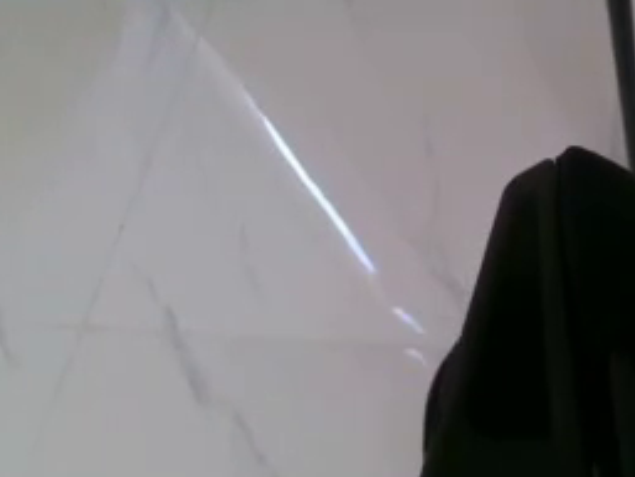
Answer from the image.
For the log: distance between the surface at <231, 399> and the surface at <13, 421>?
~34.6cm

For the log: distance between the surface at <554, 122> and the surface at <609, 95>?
~9.8cm

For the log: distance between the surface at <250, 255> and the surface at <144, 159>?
~31.2cm

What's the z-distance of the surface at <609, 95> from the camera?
~120.3cm

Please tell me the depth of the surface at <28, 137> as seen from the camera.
~162.4cm

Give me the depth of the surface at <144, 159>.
~149.4cm

